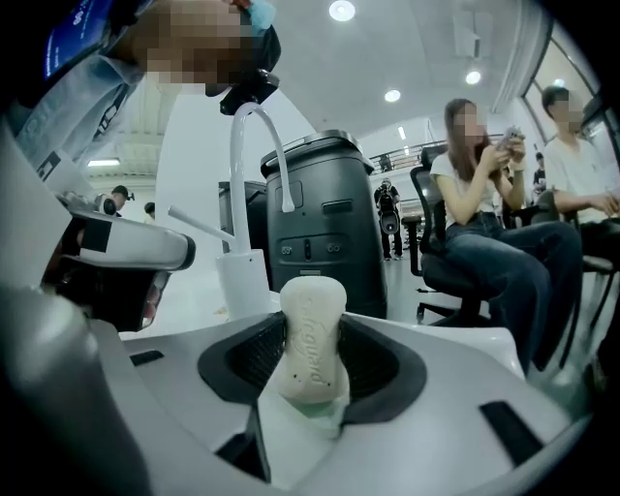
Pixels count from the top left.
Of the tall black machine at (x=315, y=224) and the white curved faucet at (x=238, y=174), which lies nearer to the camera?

the white curved faucet

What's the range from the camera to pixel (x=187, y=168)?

39.4 centimetres

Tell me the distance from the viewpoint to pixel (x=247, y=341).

6.6 centimetres

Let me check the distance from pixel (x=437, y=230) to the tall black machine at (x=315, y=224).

65.2 centimetres

